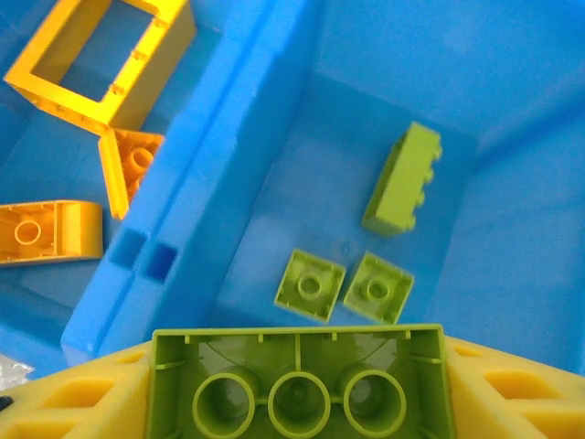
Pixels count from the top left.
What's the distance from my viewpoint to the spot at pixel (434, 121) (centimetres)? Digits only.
24.0

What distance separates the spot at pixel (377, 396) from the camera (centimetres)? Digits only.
8.0

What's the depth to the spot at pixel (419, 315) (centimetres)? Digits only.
21.6

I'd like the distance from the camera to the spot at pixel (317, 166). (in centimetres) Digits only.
23.4

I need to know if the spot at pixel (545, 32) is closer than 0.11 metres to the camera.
No.

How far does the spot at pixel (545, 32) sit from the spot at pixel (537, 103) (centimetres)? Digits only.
3.7

